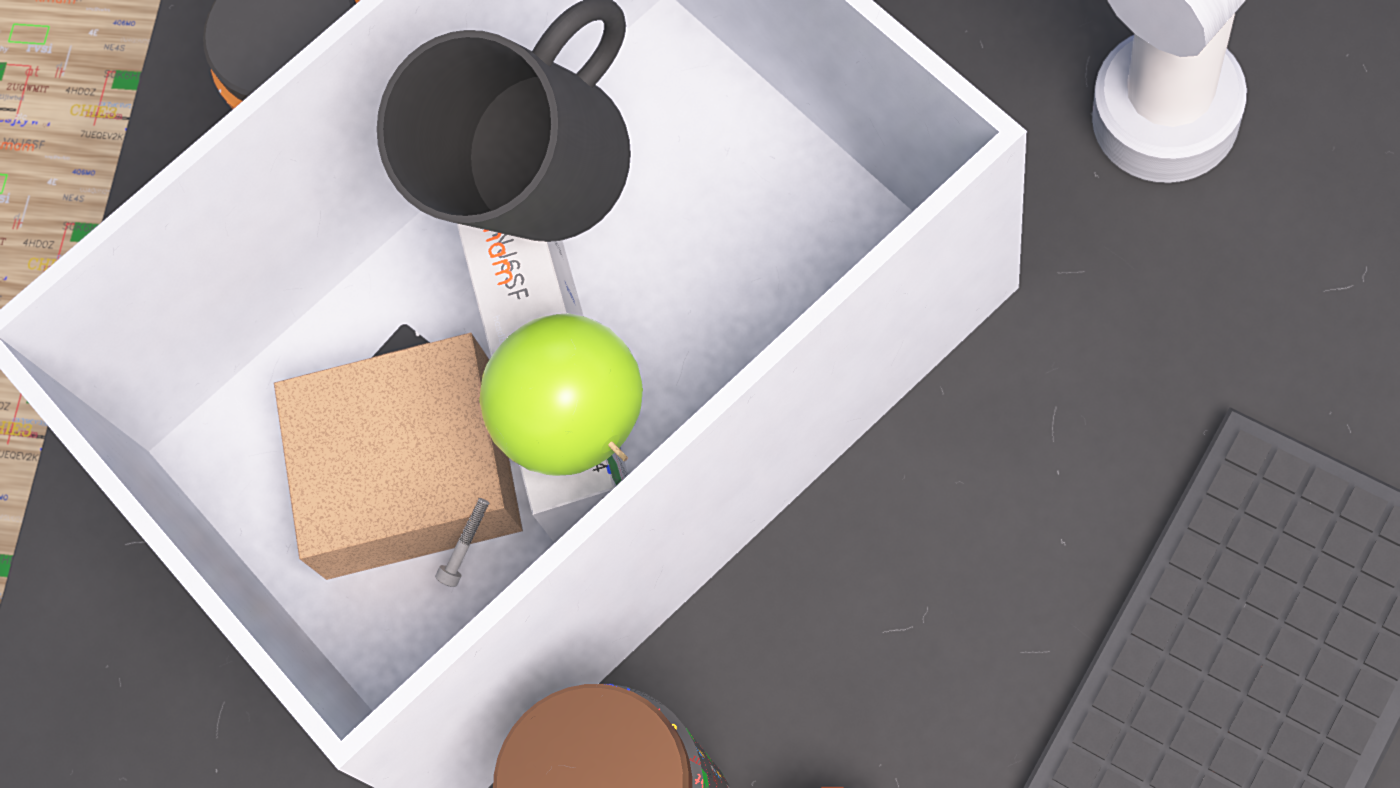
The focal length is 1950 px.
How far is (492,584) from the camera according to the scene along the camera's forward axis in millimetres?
952

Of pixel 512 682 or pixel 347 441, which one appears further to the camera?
pixel 347 441

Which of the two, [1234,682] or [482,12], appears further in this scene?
[482,12]

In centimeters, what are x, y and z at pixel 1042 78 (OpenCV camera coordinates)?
(17.7, -16.3, 100.6)

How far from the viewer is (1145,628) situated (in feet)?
2.916

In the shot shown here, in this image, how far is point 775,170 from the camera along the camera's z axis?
3.301 feet

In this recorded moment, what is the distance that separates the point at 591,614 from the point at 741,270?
22.2 centimetres

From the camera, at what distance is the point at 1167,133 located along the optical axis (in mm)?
949

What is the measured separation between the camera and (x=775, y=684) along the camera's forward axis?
92.0 centimetres

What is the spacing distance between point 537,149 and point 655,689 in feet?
0.855

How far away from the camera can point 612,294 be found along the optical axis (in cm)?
99.5

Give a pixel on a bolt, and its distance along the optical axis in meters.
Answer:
(462, 546), 0.916 meters

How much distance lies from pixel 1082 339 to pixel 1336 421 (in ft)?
0.410

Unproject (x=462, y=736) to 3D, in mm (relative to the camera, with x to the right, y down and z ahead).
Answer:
(-102, 148, 841)

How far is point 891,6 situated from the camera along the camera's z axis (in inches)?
40.64

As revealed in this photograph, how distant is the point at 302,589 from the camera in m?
0.964

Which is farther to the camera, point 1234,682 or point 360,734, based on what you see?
point 1234,682

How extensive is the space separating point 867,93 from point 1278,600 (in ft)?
0.980
